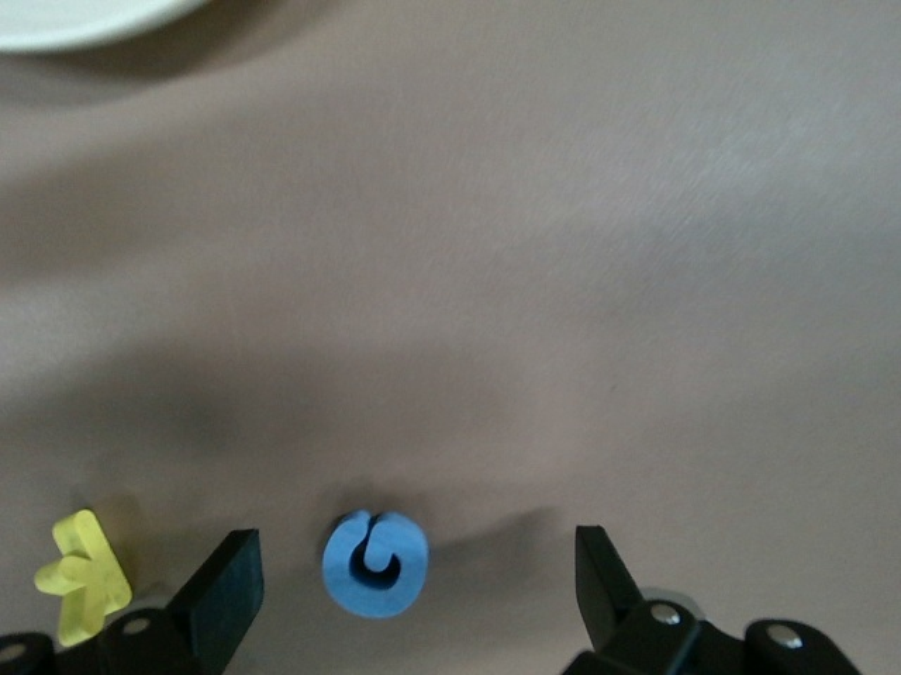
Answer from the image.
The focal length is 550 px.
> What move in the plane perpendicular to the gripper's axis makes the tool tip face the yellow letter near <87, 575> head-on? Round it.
10 centimeters to the left and 1 centimeter down
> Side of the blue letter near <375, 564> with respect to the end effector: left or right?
left
